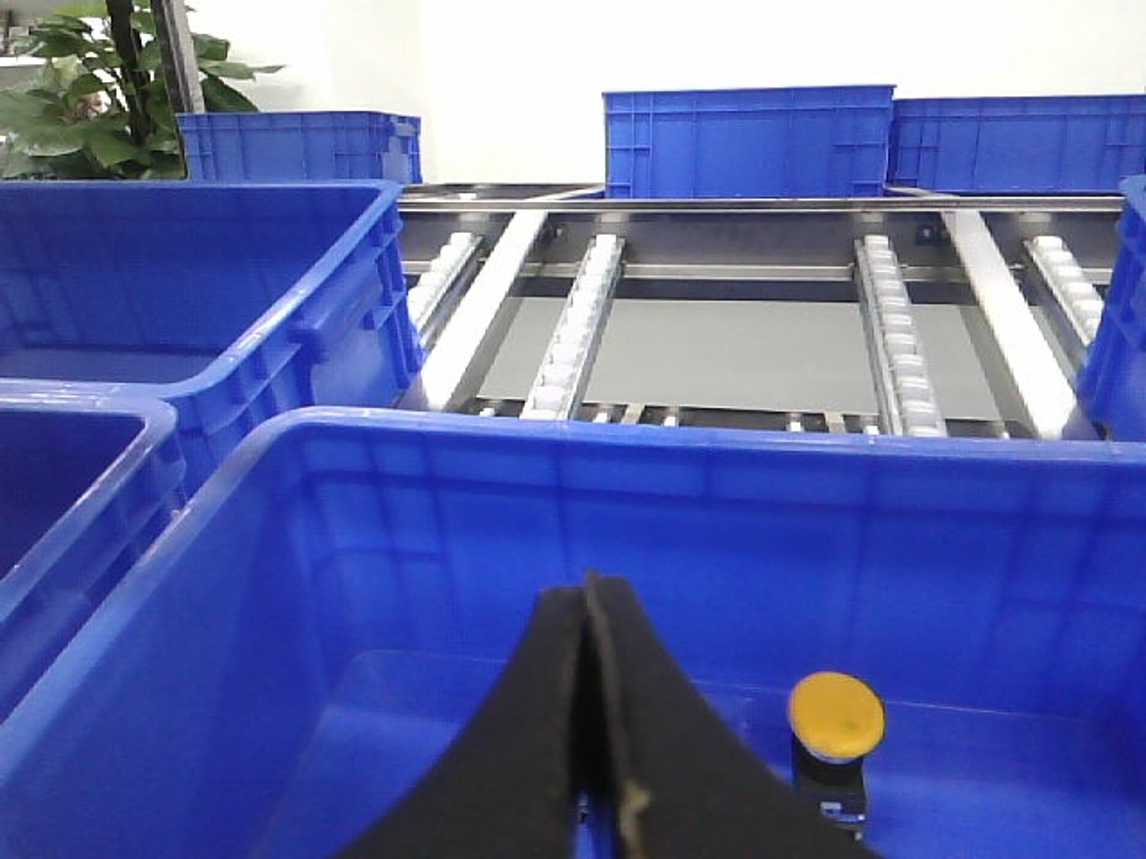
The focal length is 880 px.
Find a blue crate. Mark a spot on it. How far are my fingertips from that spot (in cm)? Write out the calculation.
Where the fingertips would meet: at (590, 651), depth ≈ 11.7 cm
Blue crate: at (797, 142), depth ≈ 136.9 cm
Ahead = object depth − fingertip depth = 136.9 − 11.7 = 125.2 cm
Right of the fingertips ≈ 35.3 cm
Down from the fingertips ≈ -44.4 cm
Total distance = √(ahead² + right² + down²) = √(125.2² + 35.3² + (-44.4)²) = 137.4 cm
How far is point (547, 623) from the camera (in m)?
0.101
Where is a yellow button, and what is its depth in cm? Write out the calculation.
Pixel: (837, 720)
Edges: (788, 716), (883, 716)
Apparent size = 883 − 788 = 95 px
Physical size ≈ 3.8 cm
Depth = focal length × physical size ÷ apparent size = 880 × 3.8 ÷ 95 = 35.2 cm
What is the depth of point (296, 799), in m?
0.435
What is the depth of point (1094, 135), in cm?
158.3
